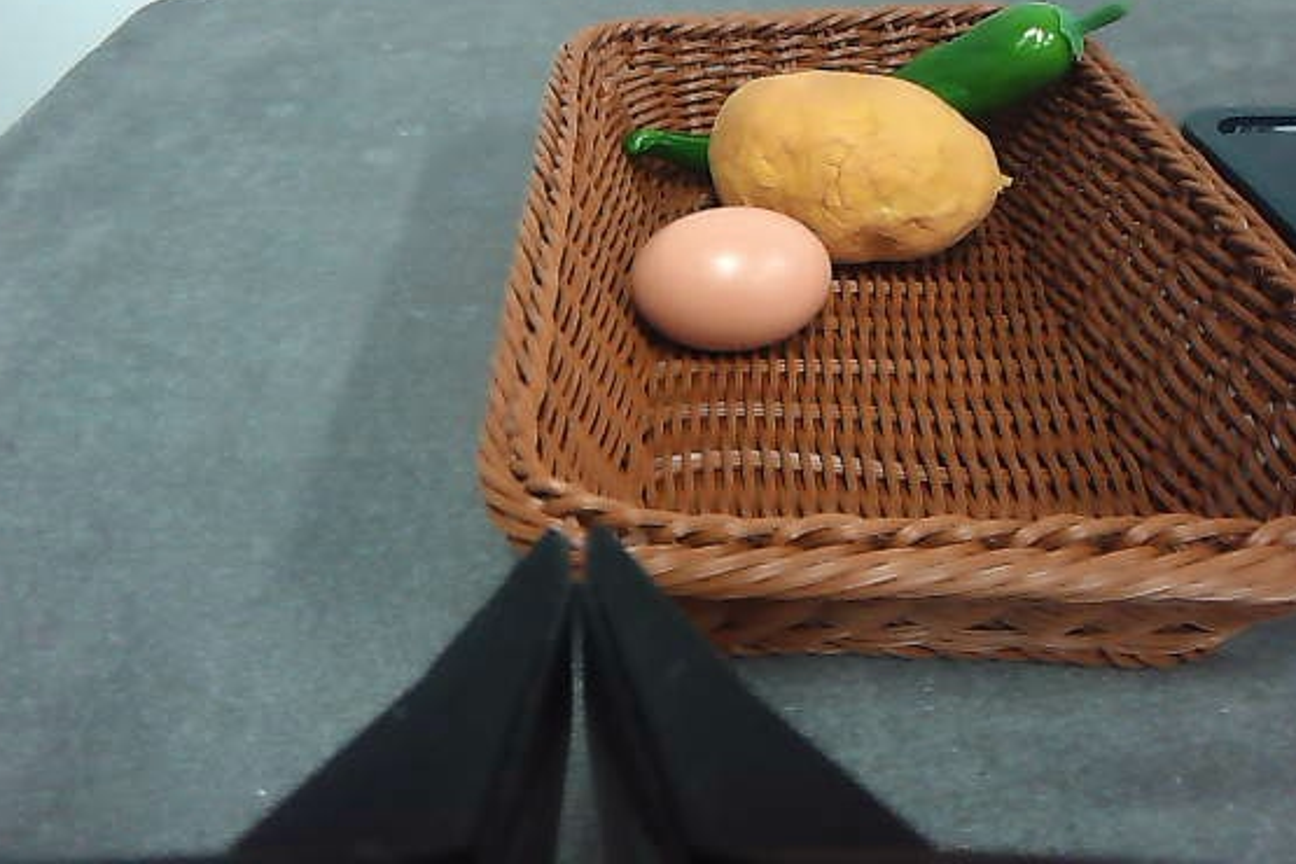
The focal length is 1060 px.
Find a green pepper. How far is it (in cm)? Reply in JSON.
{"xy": [1007, 54], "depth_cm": 36.7}
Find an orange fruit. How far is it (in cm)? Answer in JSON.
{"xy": [855, 159], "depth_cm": 32.6}
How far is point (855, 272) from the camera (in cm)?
35.8
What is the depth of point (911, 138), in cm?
32.6
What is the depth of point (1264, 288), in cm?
25.9
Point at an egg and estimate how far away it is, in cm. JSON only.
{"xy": [732, 276], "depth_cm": 30.3}
